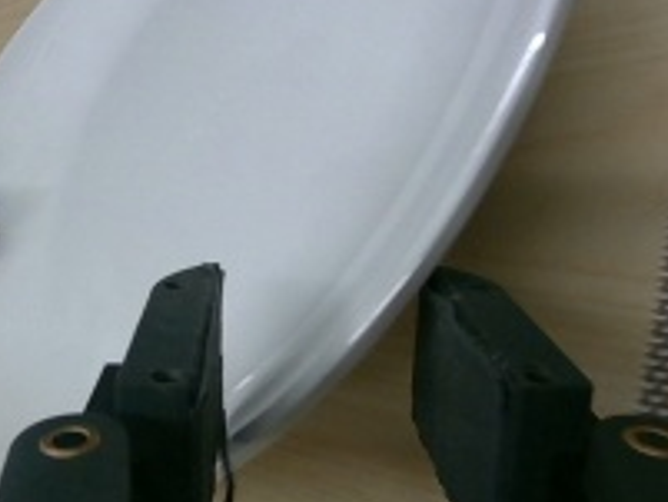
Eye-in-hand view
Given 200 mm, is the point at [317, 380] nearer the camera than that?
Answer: yes
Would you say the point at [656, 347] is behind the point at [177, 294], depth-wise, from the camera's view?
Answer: yes
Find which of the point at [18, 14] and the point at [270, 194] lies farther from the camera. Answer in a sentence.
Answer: Checking the point at [18, 14] against the point at [270, 194], the farther from the camera turns out to be the point at [18, 14].
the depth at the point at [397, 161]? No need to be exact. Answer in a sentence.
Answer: From the lens, the point at [397, 161] is about 133 mm away.
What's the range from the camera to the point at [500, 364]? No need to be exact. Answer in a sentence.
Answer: Measured from the camera, the point at [500, 364] is 76 mm away.
